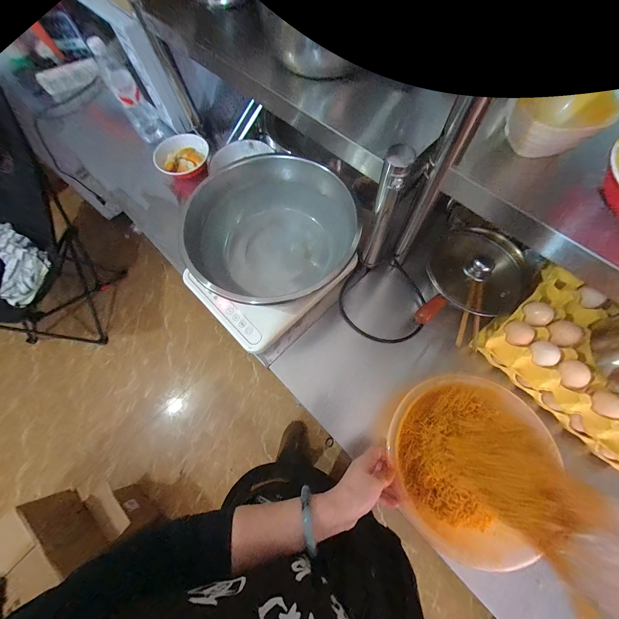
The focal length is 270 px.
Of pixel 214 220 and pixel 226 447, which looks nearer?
pixel 214 220

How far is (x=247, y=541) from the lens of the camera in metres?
0.286

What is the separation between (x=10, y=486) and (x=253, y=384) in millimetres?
1107

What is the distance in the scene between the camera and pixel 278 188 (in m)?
0.544

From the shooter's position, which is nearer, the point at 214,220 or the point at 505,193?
the point at 505,193

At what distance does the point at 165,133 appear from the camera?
807mm

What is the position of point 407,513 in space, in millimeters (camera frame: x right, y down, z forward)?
(138, 287, 374)

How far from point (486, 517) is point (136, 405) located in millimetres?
1282

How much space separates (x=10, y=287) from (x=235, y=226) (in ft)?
3.851

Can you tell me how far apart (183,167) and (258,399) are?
0.910 meters

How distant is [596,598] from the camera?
18.4 centimetres

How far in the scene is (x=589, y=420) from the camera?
41.4 cm

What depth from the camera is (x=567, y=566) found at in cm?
20.2

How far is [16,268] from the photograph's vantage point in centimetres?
110.3

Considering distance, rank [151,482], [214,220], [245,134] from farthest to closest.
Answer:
[151,482] > [245,134] > [214,220]

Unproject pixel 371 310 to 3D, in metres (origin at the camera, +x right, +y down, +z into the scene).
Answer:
(0.181, 0.002, 0.769)

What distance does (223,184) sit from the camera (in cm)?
51.7

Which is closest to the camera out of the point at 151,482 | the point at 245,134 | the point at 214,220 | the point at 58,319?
the point at 214,220

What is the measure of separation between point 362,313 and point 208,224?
1.540 feet

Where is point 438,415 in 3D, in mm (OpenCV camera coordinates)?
(216, 178, 444)

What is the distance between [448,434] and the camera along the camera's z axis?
416 mm

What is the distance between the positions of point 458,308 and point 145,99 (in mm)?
951

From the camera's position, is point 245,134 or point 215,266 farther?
point 245,134
